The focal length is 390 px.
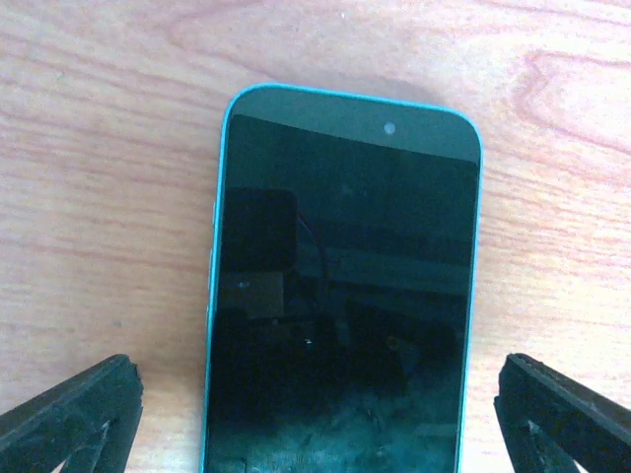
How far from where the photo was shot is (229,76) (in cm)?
10.2

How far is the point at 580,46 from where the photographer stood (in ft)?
0.414

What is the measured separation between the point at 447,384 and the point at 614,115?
107mm

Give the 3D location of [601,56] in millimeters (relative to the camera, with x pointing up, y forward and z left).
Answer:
(61, 128, -97)

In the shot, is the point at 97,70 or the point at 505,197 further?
the point at 505,197

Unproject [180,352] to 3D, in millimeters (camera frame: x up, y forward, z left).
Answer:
(-29, 99, 34)

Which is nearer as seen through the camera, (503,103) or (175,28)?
(175,28)

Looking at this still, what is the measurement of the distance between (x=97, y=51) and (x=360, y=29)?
7.0cm

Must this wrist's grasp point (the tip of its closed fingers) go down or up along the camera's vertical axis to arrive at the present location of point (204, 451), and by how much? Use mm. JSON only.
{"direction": "down", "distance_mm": 19}

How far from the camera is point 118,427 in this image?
8.5cm

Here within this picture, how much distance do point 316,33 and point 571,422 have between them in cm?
10.7

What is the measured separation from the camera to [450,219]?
0.355ft

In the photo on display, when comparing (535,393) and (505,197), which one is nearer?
(535,393)

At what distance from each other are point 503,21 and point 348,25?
2.03 inches

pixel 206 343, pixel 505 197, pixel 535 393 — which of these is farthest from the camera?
pixel 505 197

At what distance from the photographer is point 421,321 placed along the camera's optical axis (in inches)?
4.23

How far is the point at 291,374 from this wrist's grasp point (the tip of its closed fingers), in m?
0.009

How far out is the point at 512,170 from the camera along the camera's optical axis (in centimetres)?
12.0

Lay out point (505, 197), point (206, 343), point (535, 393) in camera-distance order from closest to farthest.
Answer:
point (535, 393) → point (206, 343) → point (505, 197)

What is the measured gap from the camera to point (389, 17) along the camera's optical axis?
112 millimetres

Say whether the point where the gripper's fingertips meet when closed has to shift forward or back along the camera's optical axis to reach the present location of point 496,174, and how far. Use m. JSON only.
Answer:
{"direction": "forward", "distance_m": 0.024}

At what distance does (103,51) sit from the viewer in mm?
95

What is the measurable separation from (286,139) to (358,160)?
2.0 cm

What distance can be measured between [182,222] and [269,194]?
0.077 feet

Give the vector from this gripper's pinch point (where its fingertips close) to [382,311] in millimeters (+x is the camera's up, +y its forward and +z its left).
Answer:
(15, 10, -18)

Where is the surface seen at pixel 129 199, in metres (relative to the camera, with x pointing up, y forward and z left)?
(0.010, 0.096, 0.046)

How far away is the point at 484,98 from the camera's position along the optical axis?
0.388 ft
